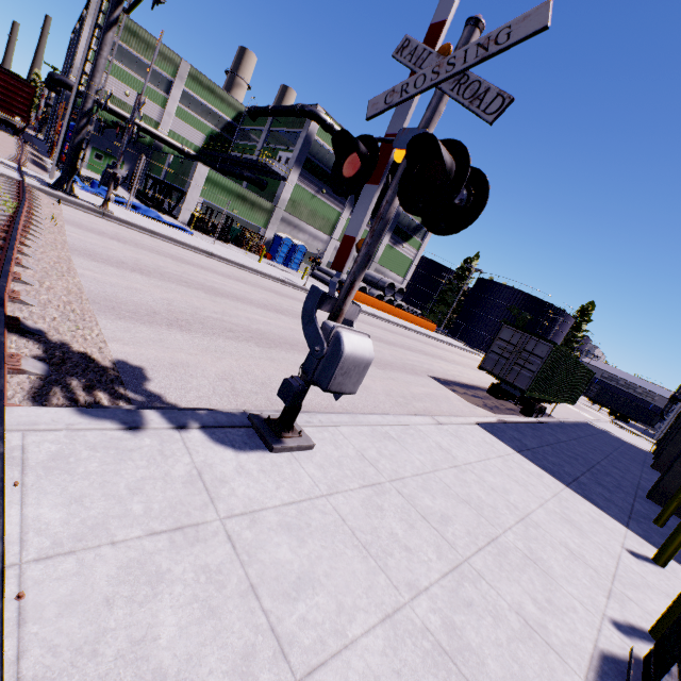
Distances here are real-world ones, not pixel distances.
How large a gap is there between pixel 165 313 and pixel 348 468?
5551 millimetres

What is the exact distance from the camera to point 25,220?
8.69 metres

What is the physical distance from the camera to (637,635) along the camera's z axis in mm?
4000

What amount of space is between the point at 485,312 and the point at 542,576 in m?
62.0

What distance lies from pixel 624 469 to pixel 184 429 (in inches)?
681

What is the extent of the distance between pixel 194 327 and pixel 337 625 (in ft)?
21.3

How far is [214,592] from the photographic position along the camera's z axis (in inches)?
91.1

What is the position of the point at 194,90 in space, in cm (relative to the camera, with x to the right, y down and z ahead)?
(-1672, -2851, 3891)

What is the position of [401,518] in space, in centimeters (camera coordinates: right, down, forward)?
(73, 211, 404)

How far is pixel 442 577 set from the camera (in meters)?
3.43

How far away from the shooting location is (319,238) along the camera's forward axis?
39.0 m

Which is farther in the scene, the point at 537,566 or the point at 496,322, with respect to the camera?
the point at 496,322

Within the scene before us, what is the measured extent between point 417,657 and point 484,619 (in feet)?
3.34

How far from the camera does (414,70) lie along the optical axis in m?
3.85

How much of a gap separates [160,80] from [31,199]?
36062 millimetres

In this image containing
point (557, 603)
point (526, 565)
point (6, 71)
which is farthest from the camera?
point (6, 71)

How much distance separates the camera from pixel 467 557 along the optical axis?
393 centimetres

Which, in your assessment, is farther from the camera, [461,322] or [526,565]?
[461,322]

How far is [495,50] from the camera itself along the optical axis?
3.16m

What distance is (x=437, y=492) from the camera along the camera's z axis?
5.04 m

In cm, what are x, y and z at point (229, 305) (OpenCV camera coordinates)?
(-351, -109, 1075)

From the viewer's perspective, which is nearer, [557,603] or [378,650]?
[378,650]

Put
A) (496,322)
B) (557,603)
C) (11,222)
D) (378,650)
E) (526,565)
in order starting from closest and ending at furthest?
(378,650) → (557,603) → (526,565) → (11,222) → (496,322)
